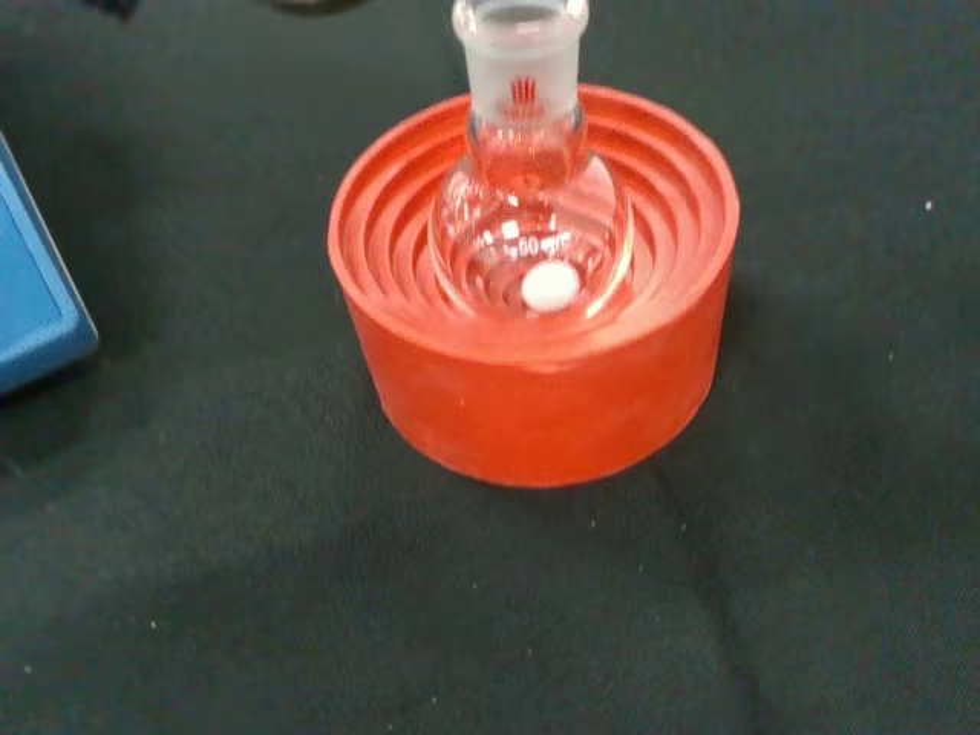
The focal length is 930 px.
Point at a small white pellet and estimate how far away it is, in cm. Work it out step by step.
Position in the image: (552, 288)
Opposite edges: (521, 287), (578, 287)
Apparent size = 578 - 521 = 57 px
Physical size ~ 1.2 cm
Distance from the camera = focal length * physical size / apparent size = 930 * 1.2 / 57 = 19.6 cm
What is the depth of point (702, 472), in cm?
22.5
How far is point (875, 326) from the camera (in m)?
0.248
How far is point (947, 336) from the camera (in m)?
0.244
